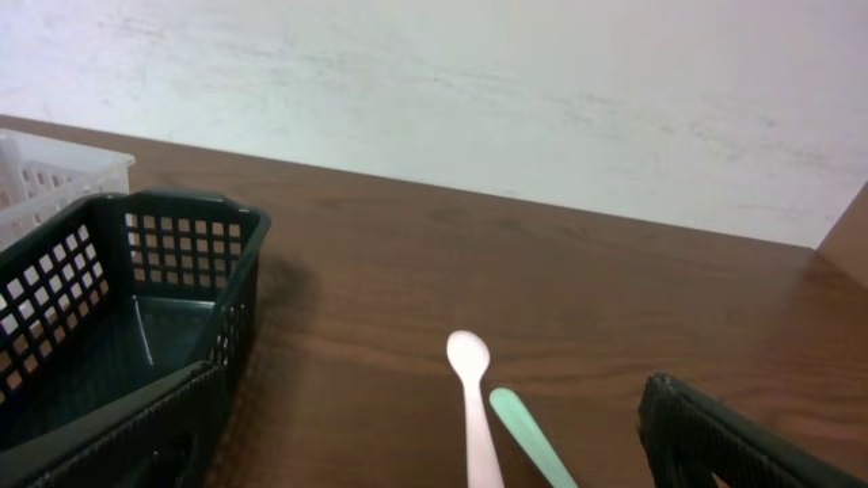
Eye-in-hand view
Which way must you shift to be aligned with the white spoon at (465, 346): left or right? right
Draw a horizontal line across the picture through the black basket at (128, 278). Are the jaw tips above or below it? below
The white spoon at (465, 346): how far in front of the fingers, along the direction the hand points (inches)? 8.4 inches
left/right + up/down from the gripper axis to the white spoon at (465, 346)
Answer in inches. 1.1 inches right, 5.9 inches down
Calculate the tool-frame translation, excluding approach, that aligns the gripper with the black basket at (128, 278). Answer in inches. 9.1 inches left, 3.6 inches down
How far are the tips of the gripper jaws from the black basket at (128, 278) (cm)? 33.1 centimetres
